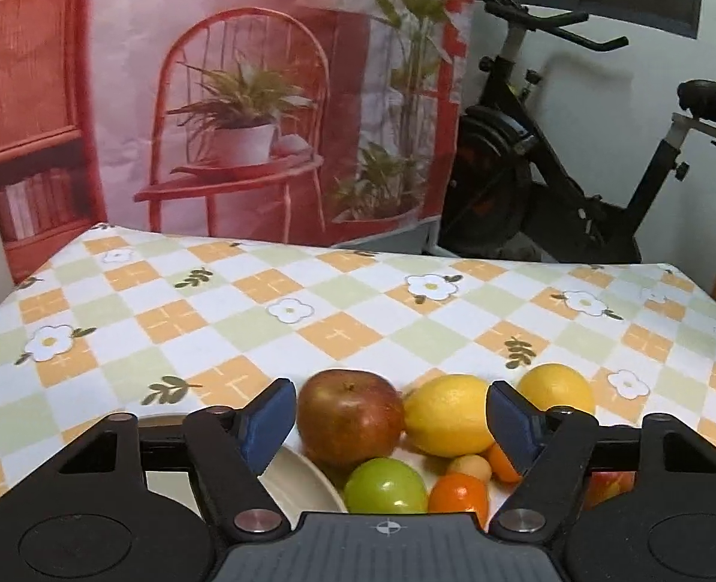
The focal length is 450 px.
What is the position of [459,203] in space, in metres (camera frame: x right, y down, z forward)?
(0.349, -0.302, 1.506)

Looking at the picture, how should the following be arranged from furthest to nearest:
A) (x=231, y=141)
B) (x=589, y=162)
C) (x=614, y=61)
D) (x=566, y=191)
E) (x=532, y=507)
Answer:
(x=589, y=162) → (x=614, y=61) → (x=566, y=191) → (x=231, y=141) → (x=532, y=507)

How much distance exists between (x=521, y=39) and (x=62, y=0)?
4.034 feet

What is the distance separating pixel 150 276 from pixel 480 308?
0.359 metres

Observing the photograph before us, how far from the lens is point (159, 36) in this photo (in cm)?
65.8

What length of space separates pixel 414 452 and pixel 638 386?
0.744 feet

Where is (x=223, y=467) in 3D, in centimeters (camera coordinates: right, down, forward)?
(-2.6, 3.3, 7.8)

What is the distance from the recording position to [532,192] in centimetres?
133.1

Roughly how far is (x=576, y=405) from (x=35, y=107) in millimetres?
837

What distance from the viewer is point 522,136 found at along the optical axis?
1263 millimetres

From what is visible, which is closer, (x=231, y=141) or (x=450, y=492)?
(x=450, y=492)

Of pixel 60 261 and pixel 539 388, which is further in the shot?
pixel 60 261

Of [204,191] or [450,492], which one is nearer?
[450,492]

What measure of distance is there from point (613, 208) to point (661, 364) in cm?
90.3

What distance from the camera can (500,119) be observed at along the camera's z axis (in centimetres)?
129.2

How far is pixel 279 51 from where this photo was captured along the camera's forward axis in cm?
83.8

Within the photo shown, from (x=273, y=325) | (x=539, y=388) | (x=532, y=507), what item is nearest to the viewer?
(x=532, y=507)

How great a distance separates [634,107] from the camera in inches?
46.70

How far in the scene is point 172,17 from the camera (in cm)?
65.5

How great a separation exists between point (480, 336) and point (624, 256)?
3.300ft

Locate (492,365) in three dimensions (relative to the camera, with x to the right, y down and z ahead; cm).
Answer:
(11.6, 6.5, 37.4)

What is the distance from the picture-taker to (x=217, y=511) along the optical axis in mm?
63

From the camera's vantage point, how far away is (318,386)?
0.856 feet
